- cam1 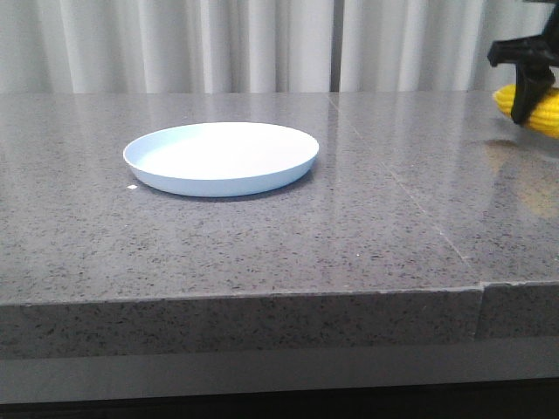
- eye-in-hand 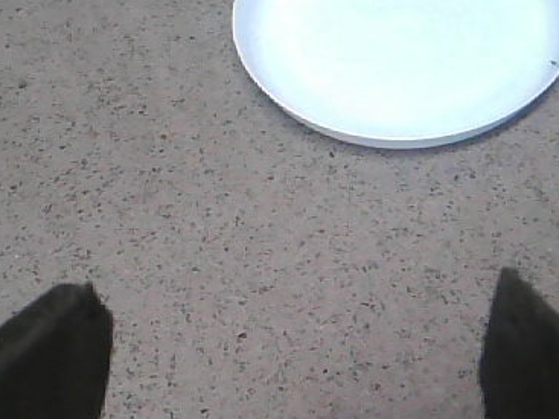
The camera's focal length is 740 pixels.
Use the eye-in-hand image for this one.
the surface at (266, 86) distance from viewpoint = 377 mm
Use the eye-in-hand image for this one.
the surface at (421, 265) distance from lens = 334 mm
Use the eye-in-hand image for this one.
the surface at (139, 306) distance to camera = 340 mm
